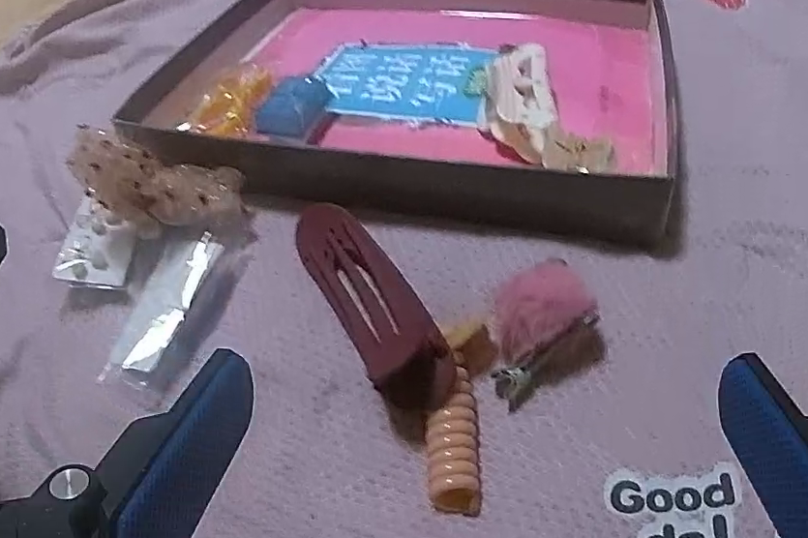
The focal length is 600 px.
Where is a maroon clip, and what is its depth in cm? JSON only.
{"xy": [402, 348], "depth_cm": 19.9}
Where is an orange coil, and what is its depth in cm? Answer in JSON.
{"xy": [455, 423], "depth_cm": 20.0}
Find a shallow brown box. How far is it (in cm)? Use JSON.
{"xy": [622, 204], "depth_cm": 25.4}
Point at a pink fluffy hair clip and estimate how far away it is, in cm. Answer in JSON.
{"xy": [547, 313], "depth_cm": 21.2}
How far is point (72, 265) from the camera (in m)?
0.243
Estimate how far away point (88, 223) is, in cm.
26.5
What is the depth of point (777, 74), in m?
0.360
